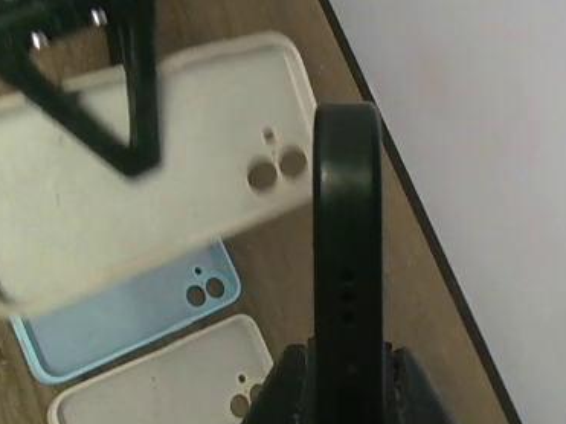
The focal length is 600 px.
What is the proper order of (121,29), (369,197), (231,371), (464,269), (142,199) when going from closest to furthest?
(369,197) < (121,29) < (142,199) < (231,371) < (464,269)

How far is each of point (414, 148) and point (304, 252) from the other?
0.212 meters

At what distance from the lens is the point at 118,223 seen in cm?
24.4

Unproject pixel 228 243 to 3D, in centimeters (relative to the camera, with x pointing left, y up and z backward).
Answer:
(4.2, -2.4, -48.4)

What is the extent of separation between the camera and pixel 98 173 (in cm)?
24.2

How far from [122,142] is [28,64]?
0.045 metres

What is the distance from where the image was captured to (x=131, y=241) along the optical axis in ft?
0.803

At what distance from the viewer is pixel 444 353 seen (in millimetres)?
575

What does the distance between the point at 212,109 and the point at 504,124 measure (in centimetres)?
39.3

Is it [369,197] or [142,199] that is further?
[142,199]

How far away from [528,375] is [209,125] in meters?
0.495

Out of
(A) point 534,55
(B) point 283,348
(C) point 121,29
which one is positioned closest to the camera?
(C) point 121,29

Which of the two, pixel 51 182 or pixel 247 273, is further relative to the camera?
pixel 247 273

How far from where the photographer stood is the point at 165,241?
24.9 cm

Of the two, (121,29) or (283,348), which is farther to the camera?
(283,348)

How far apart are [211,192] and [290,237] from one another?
0.266 meters

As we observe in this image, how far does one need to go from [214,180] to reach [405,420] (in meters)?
0.199

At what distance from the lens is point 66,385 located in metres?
0.383

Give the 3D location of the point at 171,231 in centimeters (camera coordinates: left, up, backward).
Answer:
(4.5, -0.7, -25.1)

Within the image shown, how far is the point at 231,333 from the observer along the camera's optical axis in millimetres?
453

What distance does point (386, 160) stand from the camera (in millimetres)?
629

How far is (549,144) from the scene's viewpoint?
0.530 meters

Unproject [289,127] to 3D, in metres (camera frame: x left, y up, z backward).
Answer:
(-0.003, 0.040, -0.279)
